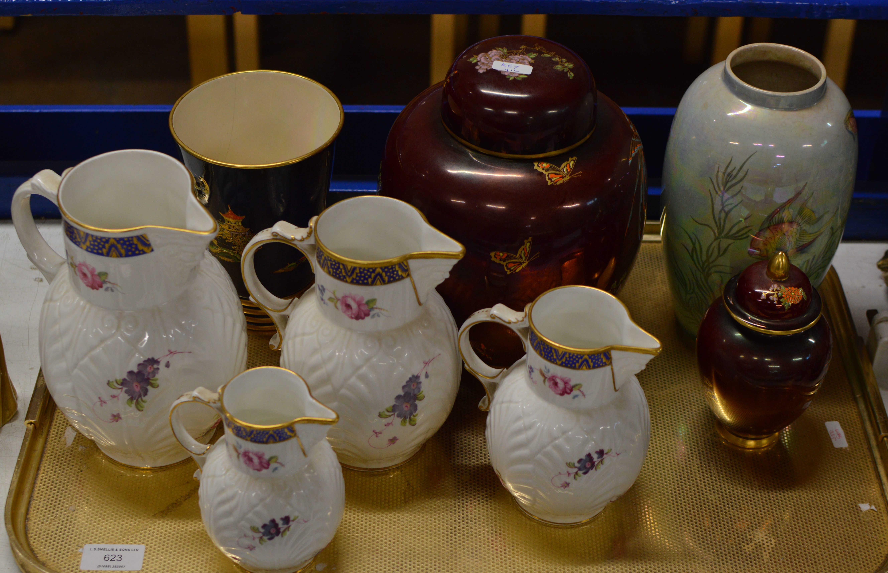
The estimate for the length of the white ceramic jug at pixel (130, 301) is 22.4 centimetres.
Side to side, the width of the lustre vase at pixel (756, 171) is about 15.1 centimetres.
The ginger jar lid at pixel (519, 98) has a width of 11.5 centimetres.
